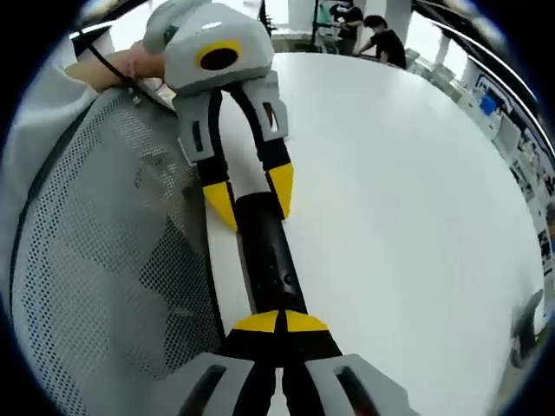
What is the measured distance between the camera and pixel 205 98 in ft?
0.365

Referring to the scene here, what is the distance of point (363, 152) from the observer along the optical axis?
216 mm

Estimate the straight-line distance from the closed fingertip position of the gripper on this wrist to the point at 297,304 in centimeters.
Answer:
0.9

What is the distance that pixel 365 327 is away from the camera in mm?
126

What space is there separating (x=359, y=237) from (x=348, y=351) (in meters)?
0.108

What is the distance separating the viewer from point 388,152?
0.217m

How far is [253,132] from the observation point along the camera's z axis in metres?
0.141

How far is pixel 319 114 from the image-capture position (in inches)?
10.07

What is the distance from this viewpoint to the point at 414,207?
0.176 m

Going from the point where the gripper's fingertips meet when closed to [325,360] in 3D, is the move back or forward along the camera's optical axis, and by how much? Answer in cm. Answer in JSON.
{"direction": "back", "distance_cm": 7.6}

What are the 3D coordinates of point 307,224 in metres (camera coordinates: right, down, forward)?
(0.028, 0.003, 0.172)

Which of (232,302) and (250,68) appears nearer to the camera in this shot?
(250,68)

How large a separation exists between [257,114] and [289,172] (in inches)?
2.17

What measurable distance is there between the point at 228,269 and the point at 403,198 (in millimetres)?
210

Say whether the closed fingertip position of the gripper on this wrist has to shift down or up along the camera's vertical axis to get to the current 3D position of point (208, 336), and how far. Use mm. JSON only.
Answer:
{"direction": "down", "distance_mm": 50}

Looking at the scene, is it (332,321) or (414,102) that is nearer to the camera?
(332,321)

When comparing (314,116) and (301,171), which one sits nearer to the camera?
(301,171)

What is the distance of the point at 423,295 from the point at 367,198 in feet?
0.406

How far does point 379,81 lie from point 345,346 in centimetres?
64.2

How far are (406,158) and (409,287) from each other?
0.188m

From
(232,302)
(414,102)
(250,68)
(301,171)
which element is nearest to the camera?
(250,68)

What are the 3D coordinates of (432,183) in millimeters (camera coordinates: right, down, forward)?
(226, -56, 193)

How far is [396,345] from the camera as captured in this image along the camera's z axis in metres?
0.113

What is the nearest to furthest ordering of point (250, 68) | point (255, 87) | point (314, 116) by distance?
point (250, 68) < point (255, 87) < point (314, 116)

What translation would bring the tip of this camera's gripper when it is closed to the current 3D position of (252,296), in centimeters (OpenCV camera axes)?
(-3.2, 0.7, 1.3)

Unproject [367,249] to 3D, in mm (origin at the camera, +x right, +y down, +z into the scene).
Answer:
(85, 27, 158)

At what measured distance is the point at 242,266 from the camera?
0.155m
